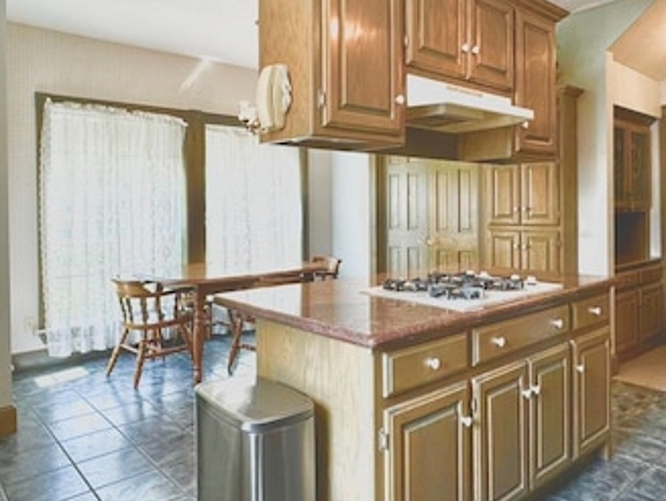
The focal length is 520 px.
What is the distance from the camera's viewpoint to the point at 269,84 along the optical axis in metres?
2.08

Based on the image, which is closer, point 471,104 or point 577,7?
point 471,104

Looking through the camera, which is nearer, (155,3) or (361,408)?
(361,408)

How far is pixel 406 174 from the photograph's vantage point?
5245mm

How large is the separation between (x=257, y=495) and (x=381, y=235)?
4.17 metres

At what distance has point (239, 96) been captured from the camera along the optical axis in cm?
546

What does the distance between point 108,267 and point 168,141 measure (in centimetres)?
126

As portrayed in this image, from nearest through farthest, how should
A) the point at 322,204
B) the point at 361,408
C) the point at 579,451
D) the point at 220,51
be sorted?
the point at 361,408, the point at 579,451, the point at 220,51, the point at 322,204

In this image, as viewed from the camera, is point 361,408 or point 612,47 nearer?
point 361,408

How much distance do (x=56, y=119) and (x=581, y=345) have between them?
13.4ft

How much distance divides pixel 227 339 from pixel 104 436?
2.37 meters

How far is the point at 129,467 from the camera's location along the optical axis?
2.71 m

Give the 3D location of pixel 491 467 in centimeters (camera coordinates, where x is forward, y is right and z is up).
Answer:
(203, 58, -79)

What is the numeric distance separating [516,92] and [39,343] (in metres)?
4.07

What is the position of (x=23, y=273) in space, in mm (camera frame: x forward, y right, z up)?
(4190, -2540, -171)

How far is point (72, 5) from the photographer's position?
12.0ft

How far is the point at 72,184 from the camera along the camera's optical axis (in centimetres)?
426

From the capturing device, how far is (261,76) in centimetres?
213

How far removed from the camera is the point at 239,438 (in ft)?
5.23

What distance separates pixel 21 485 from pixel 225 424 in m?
1.55

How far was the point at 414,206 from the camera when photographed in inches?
205

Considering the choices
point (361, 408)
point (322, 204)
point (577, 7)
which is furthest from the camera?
point (322, 204)

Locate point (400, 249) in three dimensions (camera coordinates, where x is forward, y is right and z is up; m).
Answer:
(5.44, 0.68, 0.04)
